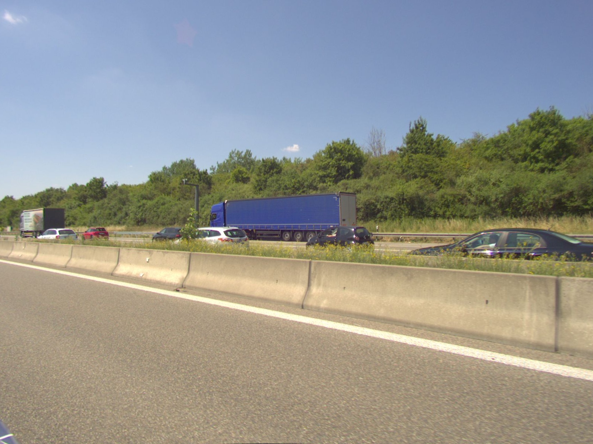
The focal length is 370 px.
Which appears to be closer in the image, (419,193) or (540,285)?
(540,285)

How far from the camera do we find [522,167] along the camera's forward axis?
117 ft

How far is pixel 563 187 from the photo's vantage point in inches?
1194

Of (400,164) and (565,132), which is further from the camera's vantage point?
(400,164)

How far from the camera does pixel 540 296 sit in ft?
15.2

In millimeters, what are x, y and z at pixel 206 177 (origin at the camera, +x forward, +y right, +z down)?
(62996, -15663, -7551)

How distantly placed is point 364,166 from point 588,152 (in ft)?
69.5

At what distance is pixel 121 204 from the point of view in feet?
237

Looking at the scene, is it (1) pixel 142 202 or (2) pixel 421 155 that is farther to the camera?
(1) pixel 142 202

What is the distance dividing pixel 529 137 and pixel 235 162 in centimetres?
5323

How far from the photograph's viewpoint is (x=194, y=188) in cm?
5962

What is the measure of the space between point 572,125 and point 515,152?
580cm

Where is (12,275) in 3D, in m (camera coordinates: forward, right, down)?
(10.92, -8.86, 1.64)

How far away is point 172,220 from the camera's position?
59.3 metres

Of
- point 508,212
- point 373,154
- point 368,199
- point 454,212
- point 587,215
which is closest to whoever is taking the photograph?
point 587,215

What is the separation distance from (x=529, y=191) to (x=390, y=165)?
18.9 metres

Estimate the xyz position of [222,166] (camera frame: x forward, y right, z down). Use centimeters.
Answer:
(7818, -1585, -1165)

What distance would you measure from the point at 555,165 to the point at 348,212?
1845 centimetres

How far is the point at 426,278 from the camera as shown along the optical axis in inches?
212

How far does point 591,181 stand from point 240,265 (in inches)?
1298

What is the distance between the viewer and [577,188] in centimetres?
2941

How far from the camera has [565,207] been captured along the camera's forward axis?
31.9 m

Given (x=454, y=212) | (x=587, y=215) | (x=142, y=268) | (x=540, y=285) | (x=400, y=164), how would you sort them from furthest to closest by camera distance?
(x=400, y=164) → (x=454, y=212) → (x=587, y=215) → (x=142, y=268) → (x=540, y=285)
